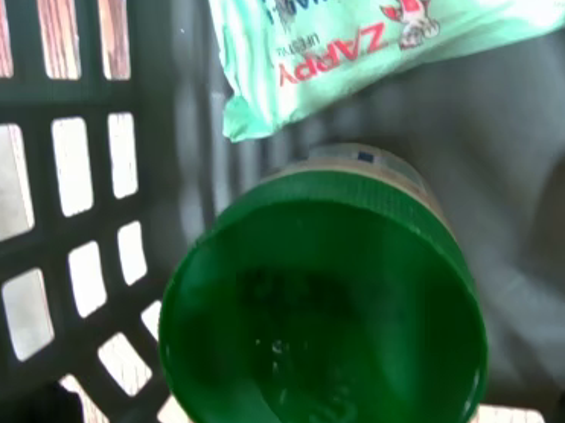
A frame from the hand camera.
Query: What forward distance along the tool axis separates the fingertips from the green-lidded jar near (x=325, y=349)? Answer in metres.
Result: Looks like 0.006 meters.
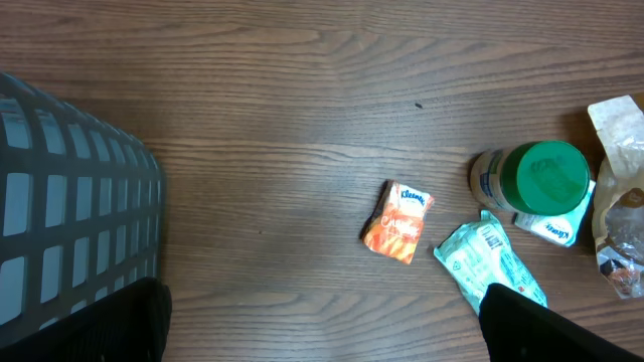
Query: What forward distance along the tool axis separates the fingertips from the grey basket near (x=84, y=176)? Answer in metres.
Result: Looks like 0.103 meters.
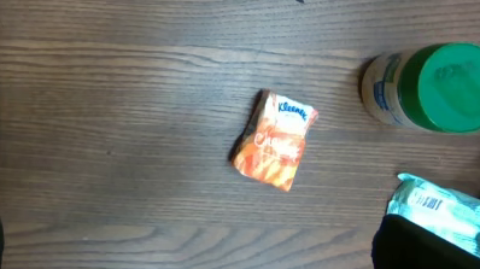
Query: What forward distance along the tool axis separates the fingertips from the green-lidded jar near (x=433, y=86)? Answer in metres.
Result: Looks like 0.180 meters.
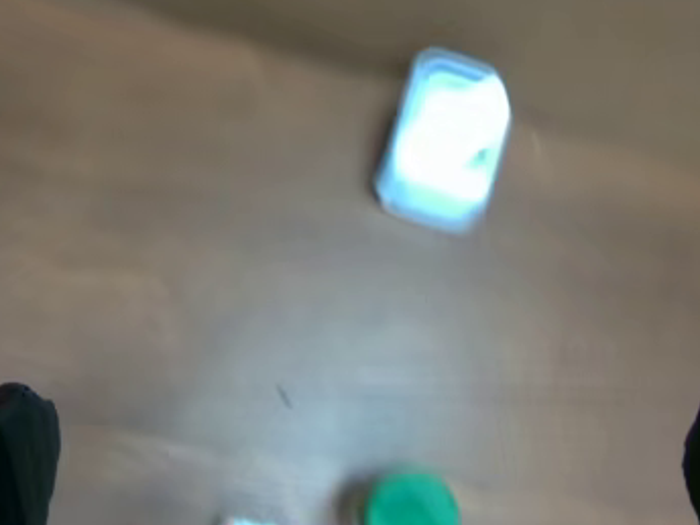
Query: What forward distance along the tool axis separates the fingertips from the green-lidded jar near (x=407, y=507)? Answer in metres.
Result: Looks like 0.235 meters.
